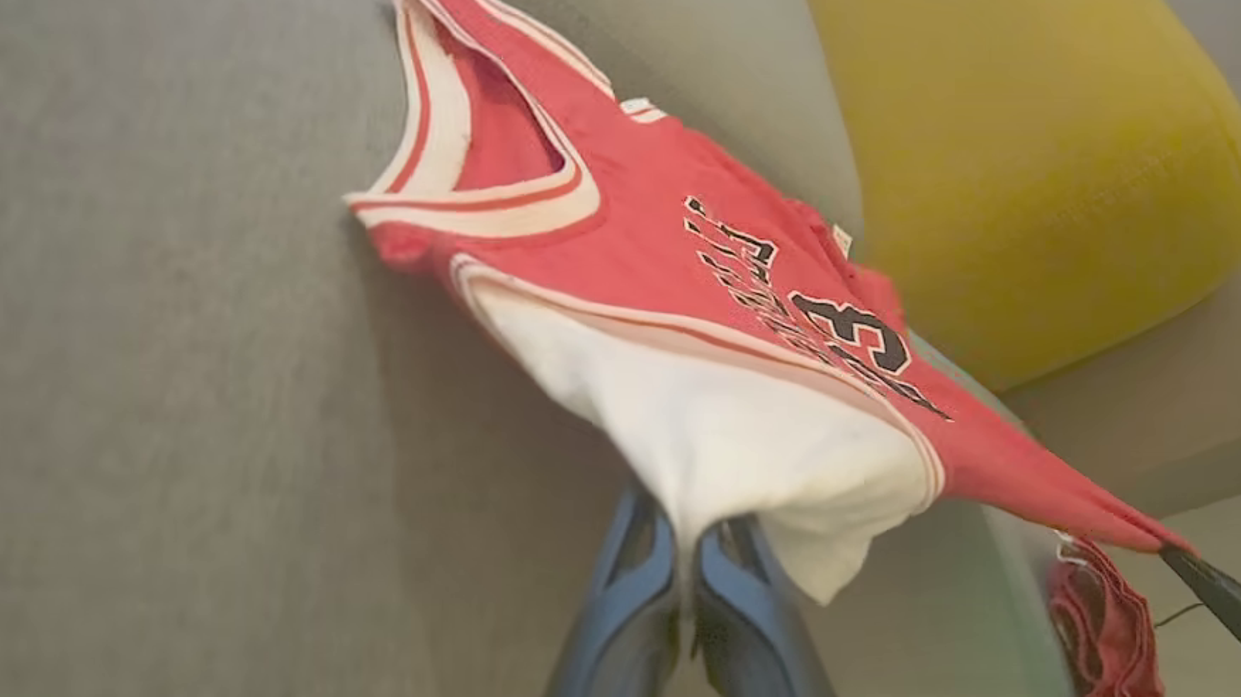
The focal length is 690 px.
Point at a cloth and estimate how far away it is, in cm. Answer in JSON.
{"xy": [1095, 602], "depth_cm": 48.8}
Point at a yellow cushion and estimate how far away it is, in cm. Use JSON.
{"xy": [1057, 156], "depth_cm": 68.3}
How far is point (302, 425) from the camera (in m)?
0.171
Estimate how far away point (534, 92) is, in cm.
28.1
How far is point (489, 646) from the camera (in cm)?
18.3
